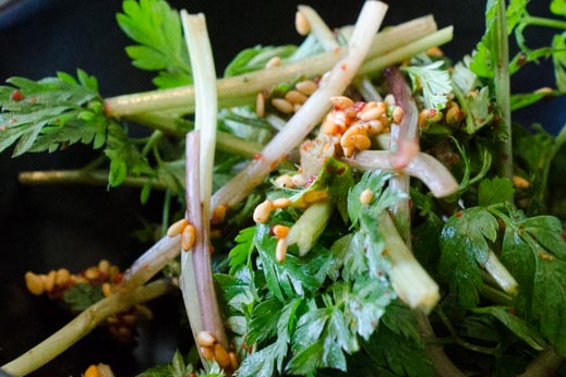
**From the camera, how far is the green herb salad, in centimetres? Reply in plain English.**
Relative to the camera, the green herb salad sits at a depth of 22.7 cm.

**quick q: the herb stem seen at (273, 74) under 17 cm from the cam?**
no

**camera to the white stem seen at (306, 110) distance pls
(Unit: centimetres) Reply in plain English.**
In camera coordinates, the white stem seen at (306, 110) has a depth of 25.6 cm.

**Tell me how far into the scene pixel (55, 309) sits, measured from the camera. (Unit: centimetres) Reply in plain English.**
The depth of pixel (55, 309) is 26.5 cm.

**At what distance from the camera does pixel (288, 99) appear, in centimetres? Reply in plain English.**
The distance from the camera to pixel (288, 99) comes out to 26.3 cm.

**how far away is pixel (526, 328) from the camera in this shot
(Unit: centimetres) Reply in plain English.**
Looking through the camera, pixel (526, 328) is about 23.0 cm away.

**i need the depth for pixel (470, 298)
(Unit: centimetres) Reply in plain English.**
The estimated depth of pixel (470, 298) from the camera is 22.9 cm.

